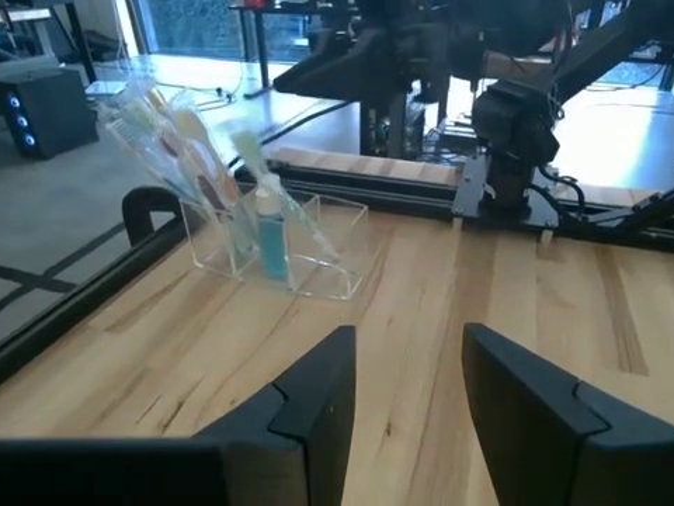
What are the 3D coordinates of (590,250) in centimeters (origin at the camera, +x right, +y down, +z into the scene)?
(29.2, -0.2, 50.0)

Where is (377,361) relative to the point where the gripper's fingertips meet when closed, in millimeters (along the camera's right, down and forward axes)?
(15, 70, 266)

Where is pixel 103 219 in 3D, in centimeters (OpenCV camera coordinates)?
(-117.6, -16.6, 238.6)

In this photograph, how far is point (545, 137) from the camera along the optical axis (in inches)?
19.16

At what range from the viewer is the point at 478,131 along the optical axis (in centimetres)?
51.7

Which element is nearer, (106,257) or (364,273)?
(364,273)

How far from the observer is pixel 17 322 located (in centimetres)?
173.1

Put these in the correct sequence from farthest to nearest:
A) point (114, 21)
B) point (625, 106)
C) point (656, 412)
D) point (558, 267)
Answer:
point (114, 21) → point (625, 106) → point (558, 267) → point (656, 412)

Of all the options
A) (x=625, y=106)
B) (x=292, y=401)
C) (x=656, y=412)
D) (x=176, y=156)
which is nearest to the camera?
(x=292, y=401)

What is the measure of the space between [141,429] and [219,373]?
0.221ft

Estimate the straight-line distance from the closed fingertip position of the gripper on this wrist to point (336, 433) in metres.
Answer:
0.04

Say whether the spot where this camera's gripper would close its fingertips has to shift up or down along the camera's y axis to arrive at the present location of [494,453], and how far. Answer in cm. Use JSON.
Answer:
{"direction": "down", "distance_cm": 1.8}

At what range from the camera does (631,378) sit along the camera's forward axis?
34.3cm

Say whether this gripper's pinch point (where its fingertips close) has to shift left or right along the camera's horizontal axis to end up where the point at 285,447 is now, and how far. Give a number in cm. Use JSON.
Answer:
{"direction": "left", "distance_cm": 2.4}

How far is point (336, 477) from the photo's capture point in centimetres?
7.8

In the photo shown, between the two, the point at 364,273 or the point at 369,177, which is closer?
the point at 364,273

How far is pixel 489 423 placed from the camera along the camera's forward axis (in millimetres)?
86

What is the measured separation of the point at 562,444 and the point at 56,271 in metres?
2.29

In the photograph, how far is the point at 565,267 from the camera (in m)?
0.47

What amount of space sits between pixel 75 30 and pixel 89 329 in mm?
4122

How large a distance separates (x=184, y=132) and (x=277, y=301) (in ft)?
0.56

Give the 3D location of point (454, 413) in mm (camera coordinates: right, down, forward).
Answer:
(86, 117, 325)

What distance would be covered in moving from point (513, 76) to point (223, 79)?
4.29m

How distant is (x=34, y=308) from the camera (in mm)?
1801

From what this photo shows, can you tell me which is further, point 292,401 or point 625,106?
point 625,106

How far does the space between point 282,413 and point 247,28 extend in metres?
5.03

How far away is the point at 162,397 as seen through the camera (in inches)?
13.90
